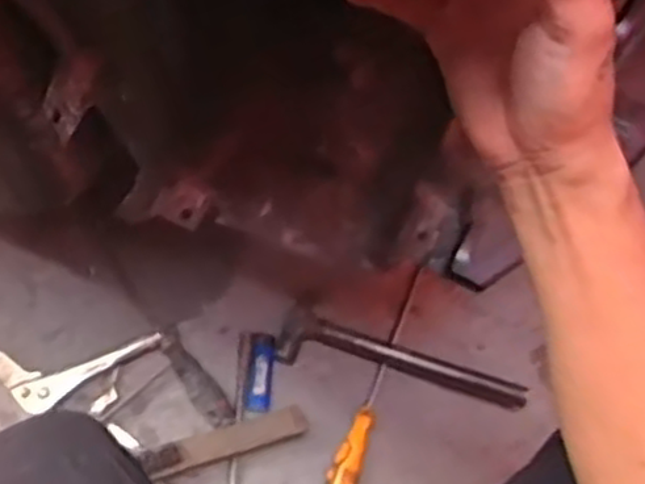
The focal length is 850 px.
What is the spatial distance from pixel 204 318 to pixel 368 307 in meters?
0.18

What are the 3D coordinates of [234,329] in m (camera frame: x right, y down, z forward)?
(-0.098, 0.093, 0.911)

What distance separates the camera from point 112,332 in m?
0.88

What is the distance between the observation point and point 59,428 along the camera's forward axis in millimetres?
631

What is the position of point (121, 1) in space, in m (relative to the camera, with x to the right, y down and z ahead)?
(-0.123, -0.146, 0.501)

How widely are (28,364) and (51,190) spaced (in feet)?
0.88

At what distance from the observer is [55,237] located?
0.93 meters

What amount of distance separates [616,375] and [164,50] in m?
0.33

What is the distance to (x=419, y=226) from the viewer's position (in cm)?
72.9

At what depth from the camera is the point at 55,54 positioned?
19.64 inches

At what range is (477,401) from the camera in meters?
0.90

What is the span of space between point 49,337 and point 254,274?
233 millimetres

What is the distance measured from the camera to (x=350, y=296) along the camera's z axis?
0.93 meters

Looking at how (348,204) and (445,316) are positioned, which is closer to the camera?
(348,204)

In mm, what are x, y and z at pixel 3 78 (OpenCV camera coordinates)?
(-208, -106, 525)

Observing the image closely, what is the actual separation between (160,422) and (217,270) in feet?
0.60

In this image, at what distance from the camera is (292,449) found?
34.26 inches

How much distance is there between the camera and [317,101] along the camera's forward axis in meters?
0.78

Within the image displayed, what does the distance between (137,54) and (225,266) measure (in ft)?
1.43
